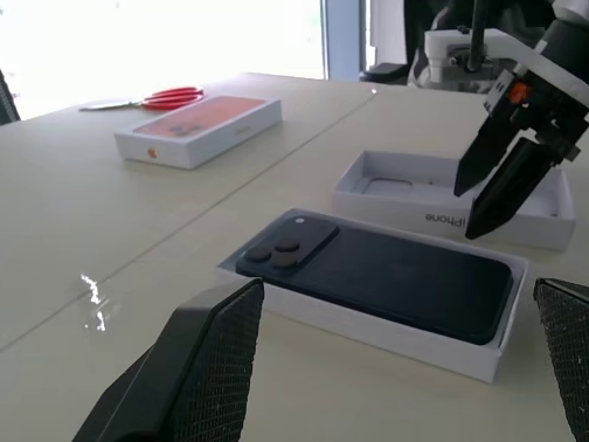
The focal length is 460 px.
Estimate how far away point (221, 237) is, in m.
0.340
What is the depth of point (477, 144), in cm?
30.6
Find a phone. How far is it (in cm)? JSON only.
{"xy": [389, 268], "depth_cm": 27.0}
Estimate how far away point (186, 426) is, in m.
0.063
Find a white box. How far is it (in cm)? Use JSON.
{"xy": [387, 186], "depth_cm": 41.1}
